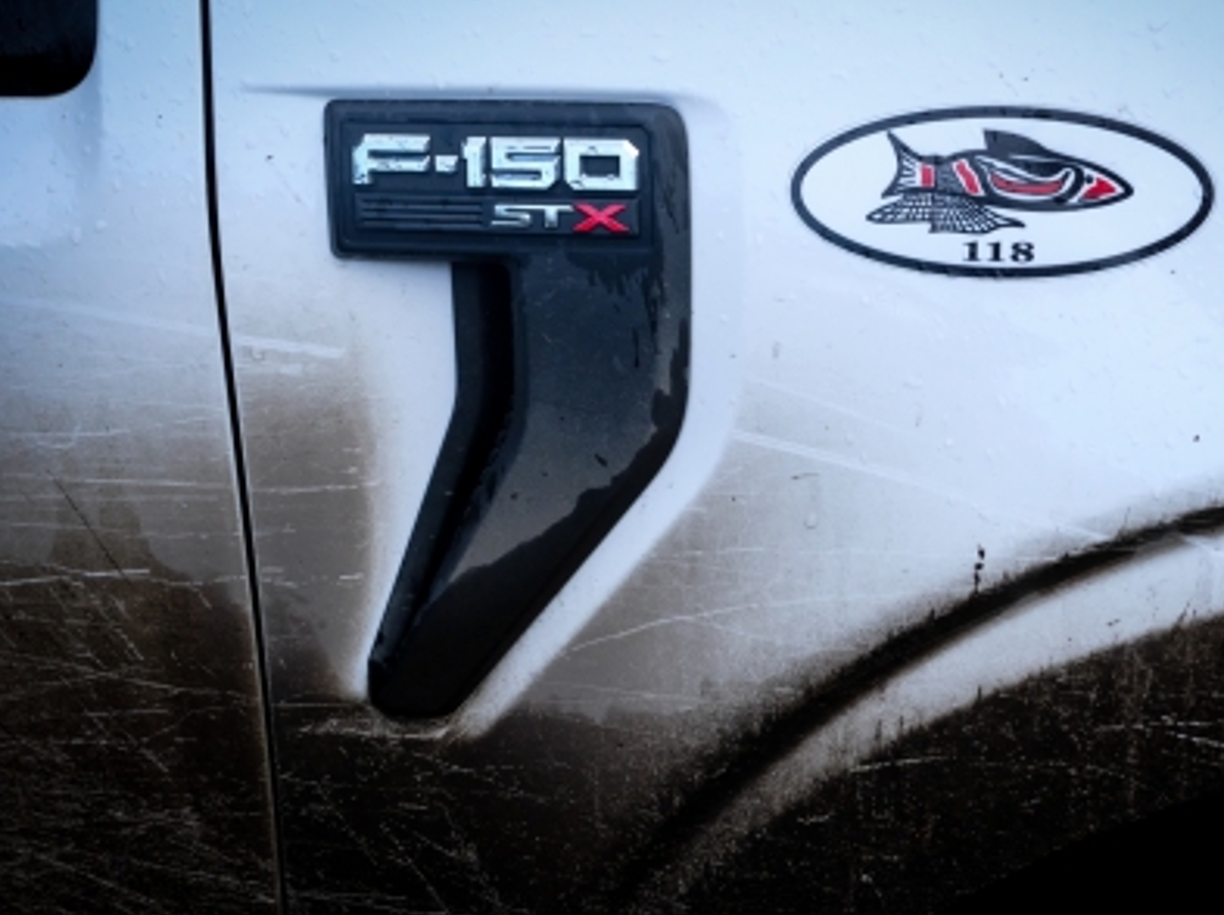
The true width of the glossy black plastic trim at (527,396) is 17.3 cm.
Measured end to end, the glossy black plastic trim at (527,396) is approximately 28.5 cm.
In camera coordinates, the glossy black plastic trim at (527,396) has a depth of 79.4 cm.
